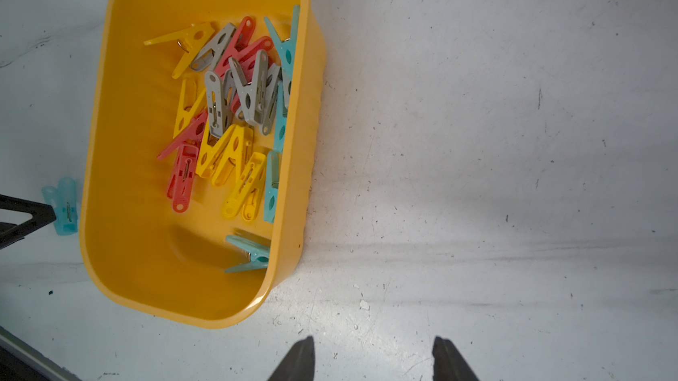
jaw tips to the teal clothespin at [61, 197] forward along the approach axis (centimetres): 20.0
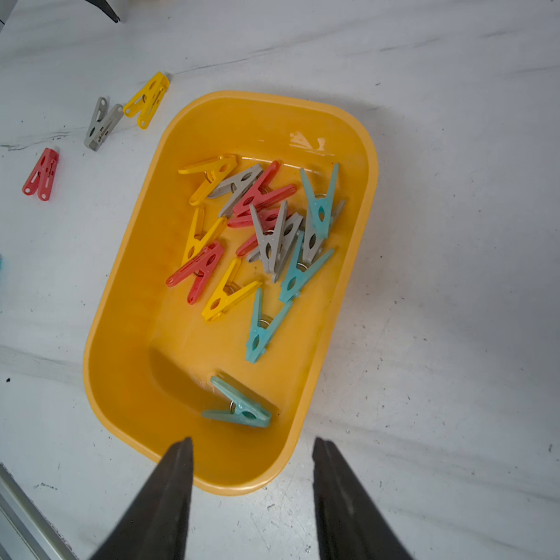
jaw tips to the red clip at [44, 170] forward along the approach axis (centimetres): 30.6
